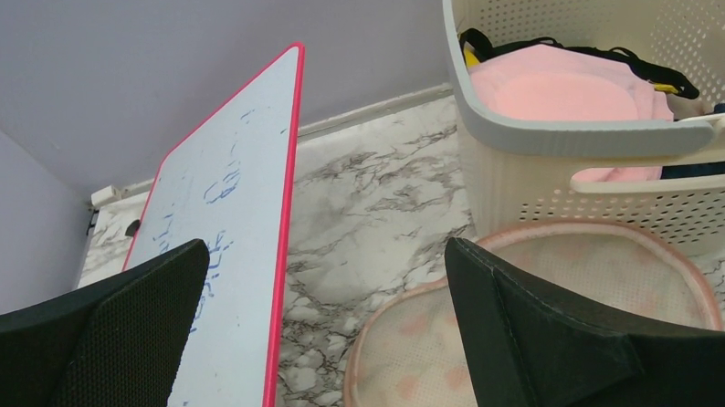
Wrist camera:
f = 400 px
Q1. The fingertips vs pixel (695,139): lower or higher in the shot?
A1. Lower.

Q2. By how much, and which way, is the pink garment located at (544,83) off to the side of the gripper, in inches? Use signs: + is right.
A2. 7.8

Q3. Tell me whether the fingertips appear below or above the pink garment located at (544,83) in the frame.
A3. Below.

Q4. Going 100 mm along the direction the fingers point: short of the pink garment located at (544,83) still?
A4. Yep.

